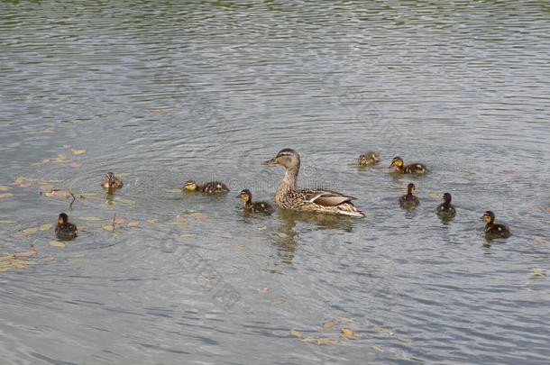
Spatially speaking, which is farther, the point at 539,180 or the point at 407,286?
the point at 539,180

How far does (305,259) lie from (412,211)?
216cm

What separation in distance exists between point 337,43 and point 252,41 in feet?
6.59

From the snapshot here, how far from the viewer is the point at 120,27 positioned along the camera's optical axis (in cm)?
2636

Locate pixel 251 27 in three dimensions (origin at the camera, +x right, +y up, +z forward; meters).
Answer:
(-0.62, 4.00, 26.41)

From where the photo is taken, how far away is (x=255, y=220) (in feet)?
41.4

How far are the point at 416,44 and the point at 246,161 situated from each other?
396 inches

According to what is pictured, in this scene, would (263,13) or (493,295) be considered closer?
(493,295)

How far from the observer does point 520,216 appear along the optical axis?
1229 cm

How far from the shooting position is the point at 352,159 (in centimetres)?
1521

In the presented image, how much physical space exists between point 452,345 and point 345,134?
8139mm

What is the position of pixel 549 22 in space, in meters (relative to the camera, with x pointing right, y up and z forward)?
(7.11, 4.13, 26.50)

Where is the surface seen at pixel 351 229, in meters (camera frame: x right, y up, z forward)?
(0.91, -0.56, 12.18)

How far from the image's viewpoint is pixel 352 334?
8984 mm

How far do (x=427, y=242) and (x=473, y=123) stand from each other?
589 cm

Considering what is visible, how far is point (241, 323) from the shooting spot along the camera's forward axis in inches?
367

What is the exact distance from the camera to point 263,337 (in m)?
9.01

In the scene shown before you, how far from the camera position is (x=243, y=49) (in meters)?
23.3

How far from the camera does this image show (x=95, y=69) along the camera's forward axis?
21.3 meters

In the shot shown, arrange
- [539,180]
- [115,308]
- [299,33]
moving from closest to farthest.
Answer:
[115,308]
[539,180]
[299,33]

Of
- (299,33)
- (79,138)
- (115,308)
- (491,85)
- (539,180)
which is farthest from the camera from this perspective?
(299,33)

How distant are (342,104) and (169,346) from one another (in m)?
10.3

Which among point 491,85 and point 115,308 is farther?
point 491,85
